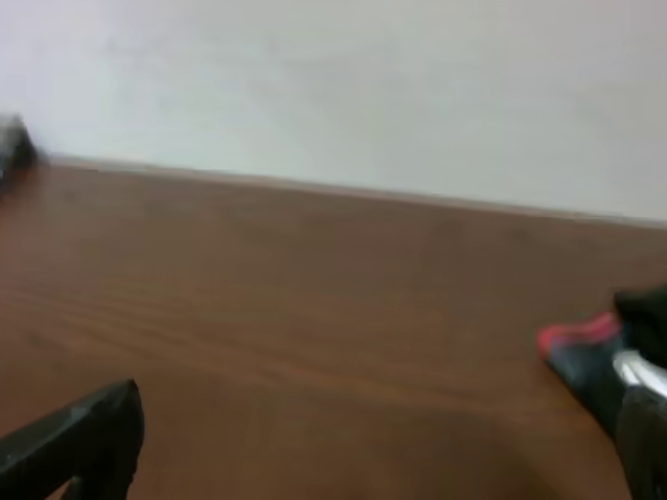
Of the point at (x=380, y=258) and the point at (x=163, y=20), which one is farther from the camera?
point at (x=163, y=20)

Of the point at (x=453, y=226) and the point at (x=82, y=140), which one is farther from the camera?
point at (x=82, y=140)

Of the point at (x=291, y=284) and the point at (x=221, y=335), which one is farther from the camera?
point at (x=291, y=284)

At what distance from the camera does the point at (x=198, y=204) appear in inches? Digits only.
23.0

